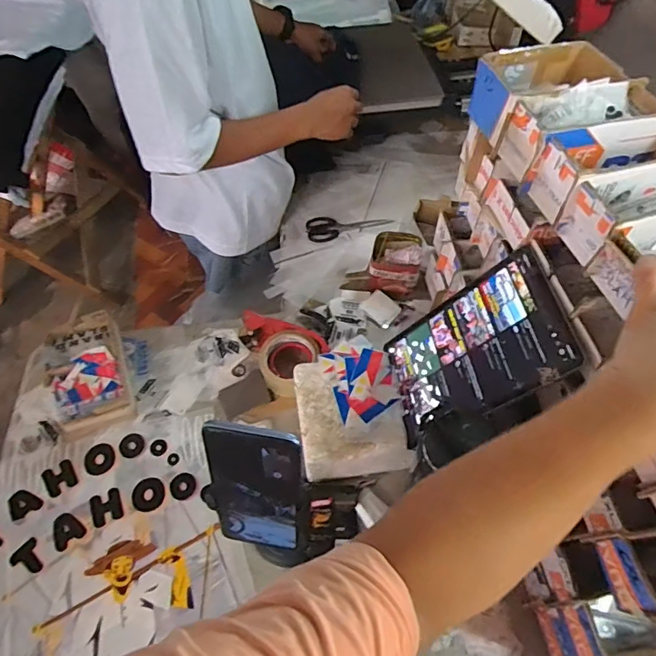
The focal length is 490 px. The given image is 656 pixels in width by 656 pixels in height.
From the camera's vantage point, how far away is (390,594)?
0.299 metres

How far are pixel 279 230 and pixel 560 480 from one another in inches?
34.53

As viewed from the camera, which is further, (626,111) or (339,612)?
(626,111)

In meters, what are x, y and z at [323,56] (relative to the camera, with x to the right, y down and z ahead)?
(-0.010, -0.669, 1.196)

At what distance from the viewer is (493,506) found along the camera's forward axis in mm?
305

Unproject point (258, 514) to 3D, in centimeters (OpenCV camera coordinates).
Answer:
(-6.0, 16.1, 42.1)

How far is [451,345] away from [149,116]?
521 millimetres

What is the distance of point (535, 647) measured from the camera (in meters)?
0.589

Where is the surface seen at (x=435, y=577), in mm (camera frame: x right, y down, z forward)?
(69, 160, 311)

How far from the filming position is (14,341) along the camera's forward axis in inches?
75.84

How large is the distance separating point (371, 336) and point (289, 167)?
1.313 ft

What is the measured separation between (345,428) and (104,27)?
1.934 feet

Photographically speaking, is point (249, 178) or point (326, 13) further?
point (326, 13)

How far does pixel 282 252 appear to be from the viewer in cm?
100.9

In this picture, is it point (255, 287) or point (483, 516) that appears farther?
point (255, 287)

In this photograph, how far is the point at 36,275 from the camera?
2.051m

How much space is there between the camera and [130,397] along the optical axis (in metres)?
0.769

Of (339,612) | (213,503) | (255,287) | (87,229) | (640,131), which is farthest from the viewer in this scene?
(87,229)

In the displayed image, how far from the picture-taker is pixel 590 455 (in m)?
0.292

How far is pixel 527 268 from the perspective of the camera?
56.2 cm

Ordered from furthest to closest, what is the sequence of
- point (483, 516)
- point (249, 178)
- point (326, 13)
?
point (326, 13)
point (249, 178)
point (483, 516)

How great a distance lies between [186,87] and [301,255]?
1.368 feet

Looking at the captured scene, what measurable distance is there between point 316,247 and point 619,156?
593 millimetres
